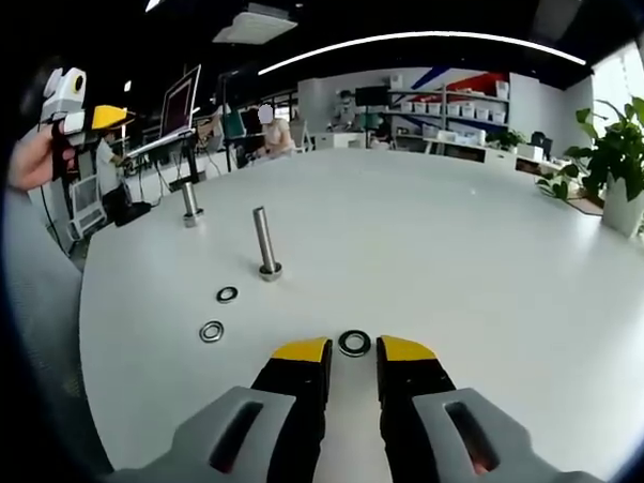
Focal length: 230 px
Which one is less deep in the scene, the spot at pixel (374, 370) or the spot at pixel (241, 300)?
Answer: the spot at pixel (374, 370)
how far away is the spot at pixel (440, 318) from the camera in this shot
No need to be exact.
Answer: approximately 13 cm
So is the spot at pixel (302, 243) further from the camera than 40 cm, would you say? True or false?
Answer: false
